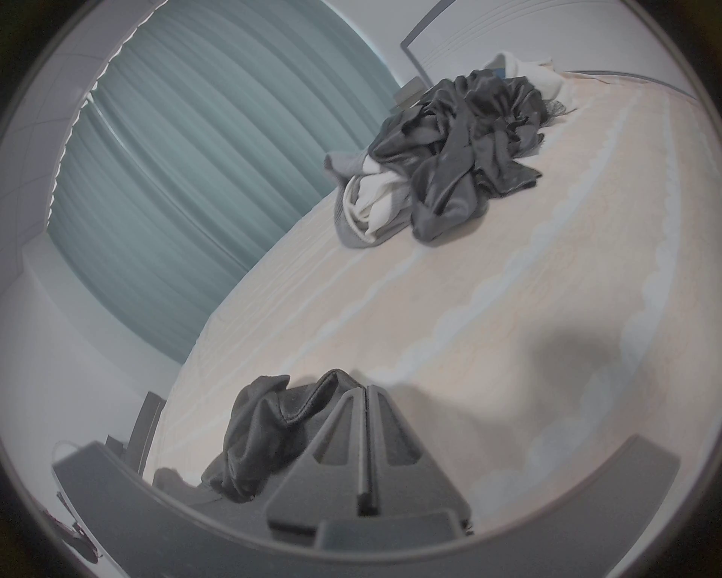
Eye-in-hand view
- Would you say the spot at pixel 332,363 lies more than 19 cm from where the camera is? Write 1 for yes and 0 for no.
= 0
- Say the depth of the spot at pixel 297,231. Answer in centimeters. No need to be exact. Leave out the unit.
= 73
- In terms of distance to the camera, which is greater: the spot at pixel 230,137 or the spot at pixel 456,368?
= spot at pixel 230,137
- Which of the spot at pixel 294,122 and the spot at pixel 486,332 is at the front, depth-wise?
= spot at pixel 486,332
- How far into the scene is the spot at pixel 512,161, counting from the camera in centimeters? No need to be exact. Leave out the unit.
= 13
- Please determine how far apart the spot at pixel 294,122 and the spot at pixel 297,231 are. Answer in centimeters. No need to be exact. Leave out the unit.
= 87
